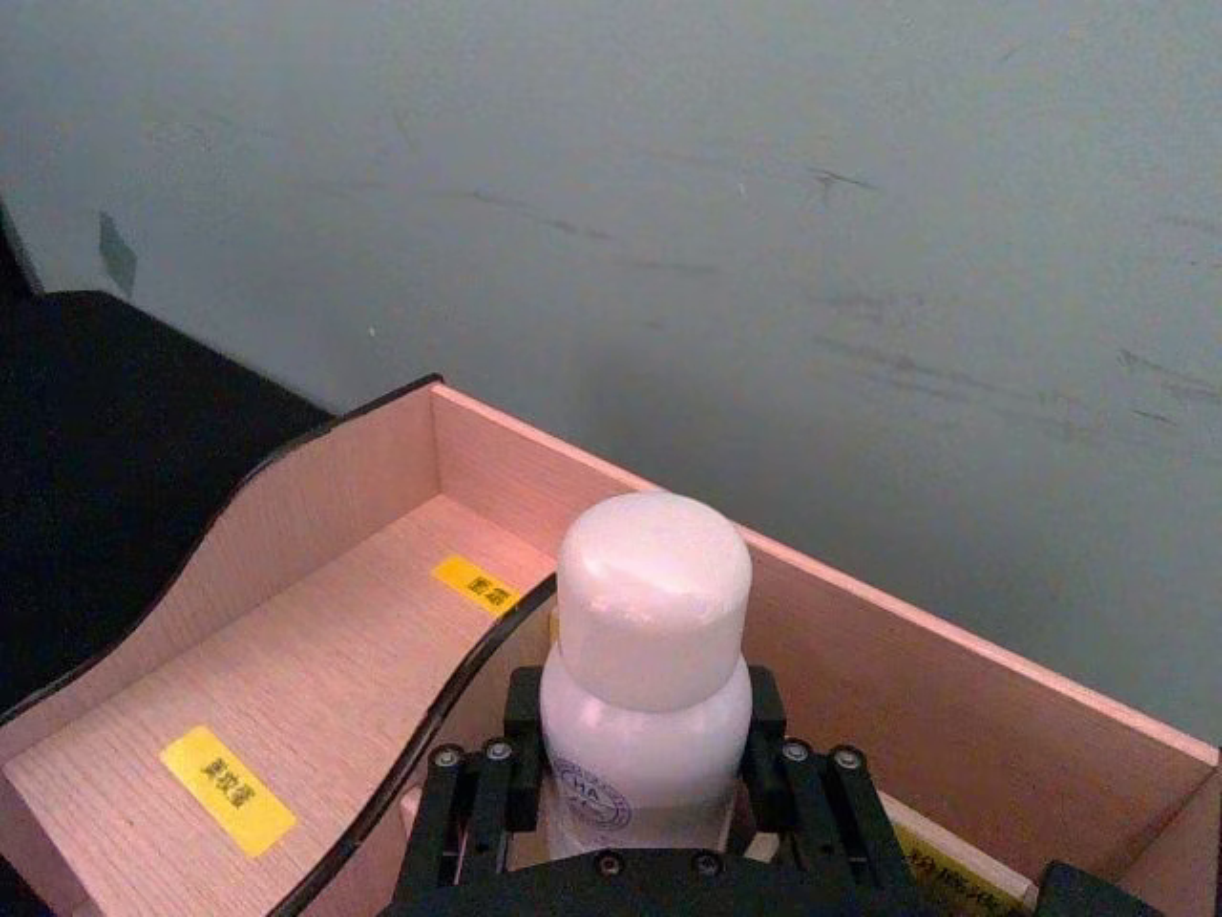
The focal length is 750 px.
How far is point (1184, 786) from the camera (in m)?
0.178
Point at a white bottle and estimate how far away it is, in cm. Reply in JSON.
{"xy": [646, 686], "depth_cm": 12.6}
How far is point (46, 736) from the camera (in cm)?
22.3
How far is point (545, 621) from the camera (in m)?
0.217
